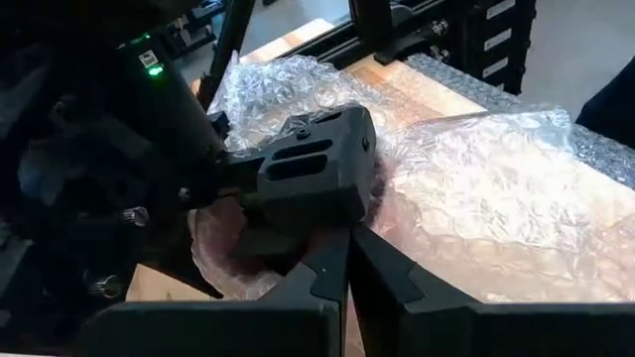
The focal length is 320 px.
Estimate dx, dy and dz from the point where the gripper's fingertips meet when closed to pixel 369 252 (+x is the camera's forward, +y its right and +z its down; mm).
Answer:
(-28, 2, -1)

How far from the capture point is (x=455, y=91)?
0.32 meters

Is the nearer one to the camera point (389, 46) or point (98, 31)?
point (98, 31)

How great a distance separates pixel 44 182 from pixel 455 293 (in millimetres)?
113

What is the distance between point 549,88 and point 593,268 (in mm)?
1466

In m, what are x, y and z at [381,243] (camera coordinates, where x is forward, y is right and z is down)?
(0.087, 0.017, 0.017)

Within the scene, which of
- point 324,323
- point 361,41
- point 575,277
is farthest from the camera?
point 361,41

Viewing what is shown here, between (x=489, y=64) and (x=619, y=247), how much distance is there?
374 millimetres

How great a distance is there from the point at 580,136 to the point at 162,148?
27.7 centimetres

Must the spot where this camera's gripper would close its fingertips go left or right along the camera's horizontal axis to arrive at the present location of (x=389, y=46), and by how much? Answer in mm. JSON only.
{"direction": "right", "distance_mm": 75}

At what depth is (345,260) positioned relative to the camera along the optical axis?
7.7 centimetres

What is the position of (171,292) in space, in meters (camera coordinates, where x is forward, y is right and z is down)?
(0.256, -0.119, 0.089)

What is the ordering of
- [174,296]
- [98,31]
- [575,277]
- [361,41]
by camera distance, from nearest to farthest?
1. [98,31]
2. [575,277]
3. [174,296]
4. [361,41]

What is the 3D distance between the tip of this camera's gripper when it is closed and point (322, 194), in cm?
1.7

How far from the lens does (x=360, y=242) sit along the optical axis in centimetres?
8.7

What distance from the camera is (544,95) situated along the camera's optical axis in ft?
4.27

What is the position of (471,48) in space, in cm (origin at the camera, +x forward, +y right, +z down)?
(45.0, 21.4, -18.8)

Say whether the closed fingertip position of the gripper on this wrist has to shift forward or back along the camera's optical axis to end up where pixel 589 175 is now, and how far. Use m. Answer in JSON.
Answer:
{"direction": "forward", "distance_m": 0.105}

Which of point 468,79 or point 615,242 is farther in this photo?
point 468,79

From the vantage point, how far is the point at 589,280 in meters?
0.18

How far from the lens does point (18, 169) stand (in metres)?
0.09

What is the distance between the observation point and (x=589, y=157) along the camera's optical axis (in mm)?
224

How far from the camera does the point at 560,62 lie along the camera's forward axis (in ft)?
4.63

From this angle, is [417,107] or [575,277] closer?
[575,277]

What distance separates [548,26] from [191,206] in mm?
2084

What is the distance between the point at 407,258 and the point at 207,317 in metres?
0.05

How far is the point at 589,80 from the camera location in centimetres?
129.5
